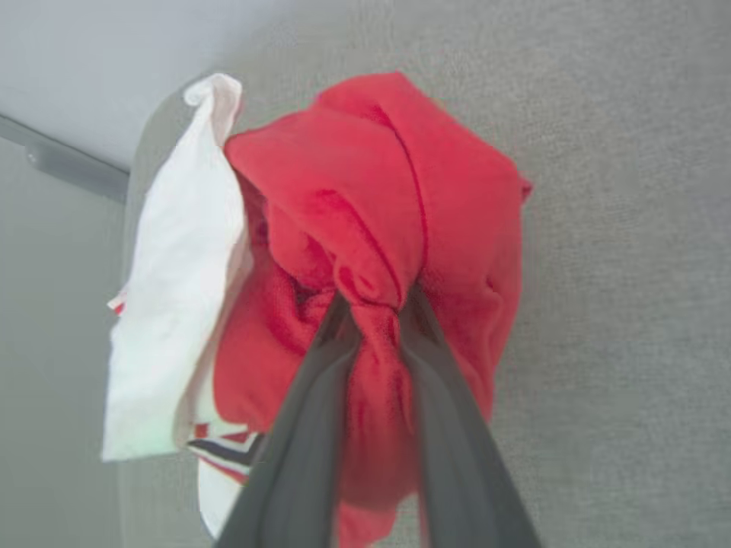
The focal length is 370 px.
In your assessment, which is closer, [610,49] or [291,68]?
[610,49]

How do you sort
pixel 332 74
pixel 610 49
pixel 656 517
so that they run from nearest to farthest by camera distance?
pixel 656 517
pixel 610 49
pixel 332 74

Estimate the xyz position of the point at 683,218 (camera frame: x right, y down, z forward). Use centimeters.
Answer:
(13.8, -2.4, 14.8)

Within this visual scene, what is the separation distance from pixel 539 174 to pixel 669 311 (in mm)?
82

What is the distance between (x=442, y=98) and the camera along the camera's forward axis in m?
0.201

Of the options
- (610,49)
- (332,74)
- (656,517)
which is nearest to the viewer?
(656,517)

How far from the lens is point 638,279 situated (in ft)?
0.494

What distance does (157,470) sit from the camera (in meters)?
0.233

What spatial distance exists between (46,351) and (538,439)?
1.987 ft

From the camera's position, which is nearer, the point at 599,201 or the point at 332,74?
the point at 599,201

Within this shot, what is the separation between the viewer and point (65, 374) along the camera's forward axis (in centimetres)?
49.7

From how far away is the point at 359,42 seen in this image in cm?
23.3

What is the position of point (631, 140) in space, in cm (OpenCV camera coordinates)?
(12.4, -6.3, 16.1)

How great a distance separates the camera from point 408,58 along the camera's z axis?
21.5 cm

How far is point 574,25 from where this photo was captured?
7.24 inches

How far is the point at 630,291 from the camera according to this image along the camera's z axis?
151 mm

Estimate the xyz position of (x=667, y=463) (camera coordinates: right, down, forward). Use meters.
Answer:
(0.120, 0.076, 0.138)

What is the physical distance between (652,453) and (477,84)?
193mm

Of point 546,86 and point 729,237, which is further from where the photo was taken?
point 546,86

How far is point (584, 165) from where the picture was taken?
0.167 meters

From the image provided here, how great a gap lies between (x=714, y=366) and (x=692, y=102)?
0.120 meters

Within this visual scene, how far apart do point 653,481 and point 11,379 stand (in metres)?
0.646

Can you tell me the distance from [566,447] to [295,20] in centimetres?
30.8
